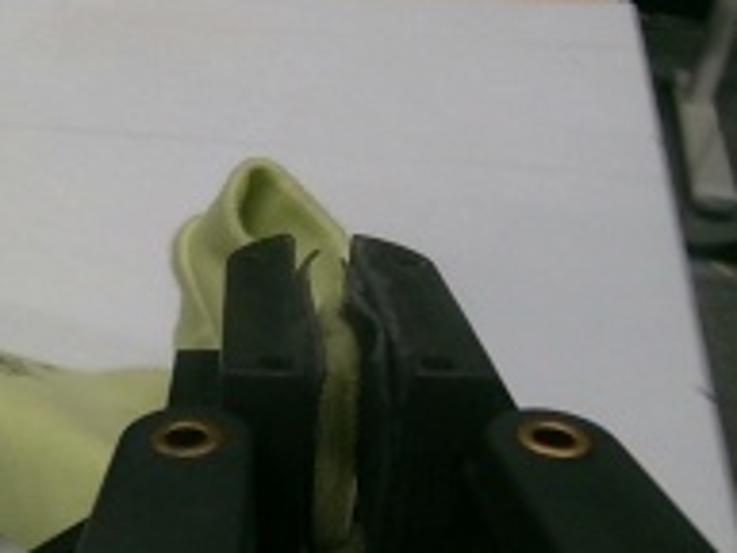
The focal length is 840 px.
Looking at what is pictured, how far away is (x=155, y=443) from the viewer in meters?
0.070

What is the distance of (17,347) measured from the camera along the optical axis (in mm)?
228

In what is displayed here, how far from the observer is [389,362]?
0.084 metres

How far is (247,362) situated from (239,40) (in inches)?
13.00

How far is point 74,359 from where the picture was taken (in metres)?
0.226

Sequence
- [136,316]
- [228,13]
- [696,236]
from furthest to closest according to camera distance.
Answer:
[696,236] → [228,13] → [136,316]

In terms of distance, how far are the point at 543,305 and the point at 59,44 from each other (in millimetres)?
264

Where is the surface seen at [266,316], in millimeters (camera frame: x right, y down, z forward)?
(-11, 4, 90)

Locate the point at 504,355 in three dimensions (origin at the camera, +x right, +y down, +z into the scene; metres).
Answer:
(0.036, 0.021, 0.233)

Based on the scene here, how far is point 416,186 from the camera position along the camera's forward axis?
295 millimetres

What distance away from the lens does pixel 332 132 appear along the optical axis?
321 mm

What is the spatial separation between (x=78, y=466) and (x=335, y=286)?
0.057 meters

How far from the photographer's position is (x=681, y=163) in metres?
1.555

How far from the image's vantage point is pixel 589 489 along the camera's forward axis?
6.7cm

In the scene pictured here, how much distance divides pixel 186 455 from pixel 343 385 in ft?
0.085

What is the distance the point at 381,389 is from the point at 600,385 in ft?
0.505

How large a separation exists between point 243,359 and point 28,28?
372 mm

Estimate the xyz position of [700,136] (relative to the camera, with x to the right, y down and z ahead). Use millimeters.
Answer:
(582, -249, 1573)

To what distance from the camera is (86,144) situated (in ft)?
1.021

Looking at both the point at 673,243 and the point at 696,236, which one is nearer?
the point at 673,243

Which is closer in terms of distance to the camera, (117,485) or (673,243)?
(117,485)

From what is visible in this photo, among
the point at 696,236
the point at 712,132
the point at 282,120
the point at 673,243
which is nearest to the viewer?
the point at 673,243

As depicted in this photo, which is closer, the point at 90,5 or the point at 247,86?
the point at 247,86
